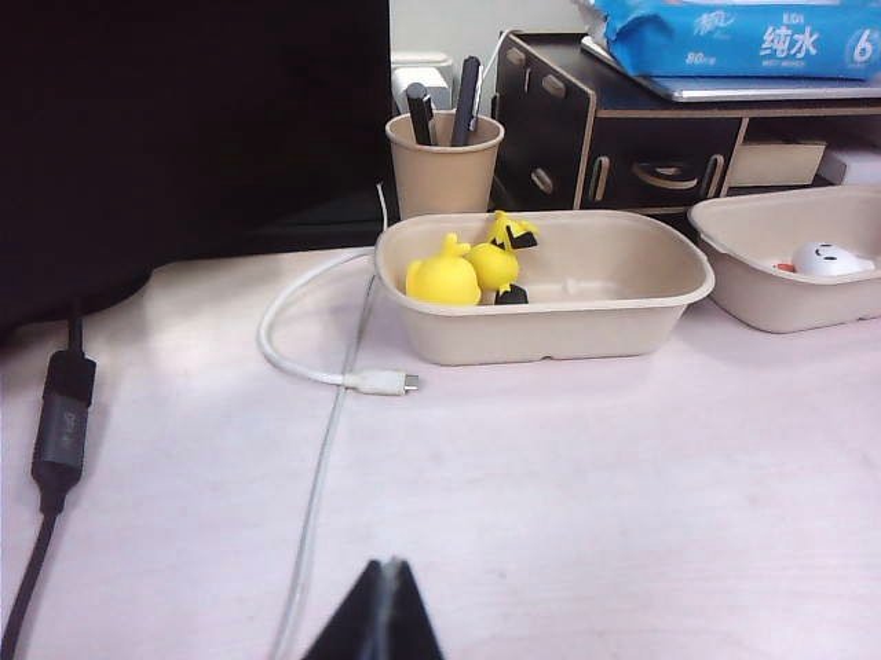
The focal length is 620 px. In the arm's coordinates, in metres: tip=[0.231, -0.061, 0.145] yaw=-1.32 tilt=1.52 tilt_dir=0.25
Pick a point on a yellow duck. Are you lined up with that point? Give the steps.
Yellow duck: pixel (443, 275)
Spot straight below the gripper: below the image
Error right in the image ≈ 0.005 m
Error up in the image ≈ 0.236 m
Image right, in the arm's axes = (cos(yaw), sin(yaw)) = (cos(-1.32), sin(-1.32)) = (0.248, -0.969)
Image up, in the arm's axes = (-sin(yaw), cos(yaw)) = (0.969, 0.248)
Move = error right * image right + error up * image up = 0.005 * (0.248, -0.969) + 0.236 * (0.969, 0.248) = (0.230, 0.054) m
Goal = tip + move = (0.231, -0.061) + (0.230, 0.054) = (0.461, -0.007) m
Length of the move = sqrt(0.230^2 + 0.054^2) = 0.236 m
Lined up (within 0.02 m)? 0.236 >= 0.02, so no
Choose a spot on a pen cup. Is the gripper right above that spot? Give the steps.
Pen cup: pixel (443, 162)
Spot straight below the gripper: below the image
Error right in the image ≈ 0.003 m
Error up in the image ≈ 0.305 m
Image right, in the arm's axes = (cos(yaw), sin(yaw)) = (cos(-1.32), sin(-1.32)) = (0.248, -0.969)
Image up, in the arm's axes = (-sin(yaw), cos(yaw)) = (0.969, 0.248)
Move = error right * image right + error up * image up = 0.003 * (0.248, -0.969) + 0.305 * (0.969, 0.248) = (0.296, 0.073) m
Goal = tip + move = (0.231, -0.061) + (0.296, 0.073) = (0.527, 0.012) m
Length of the move = sqrt(0.296^2 + 0.073^2) = 0.305 m
Lined up (within 0.02 m)? 0.305 >= 0.02, so no
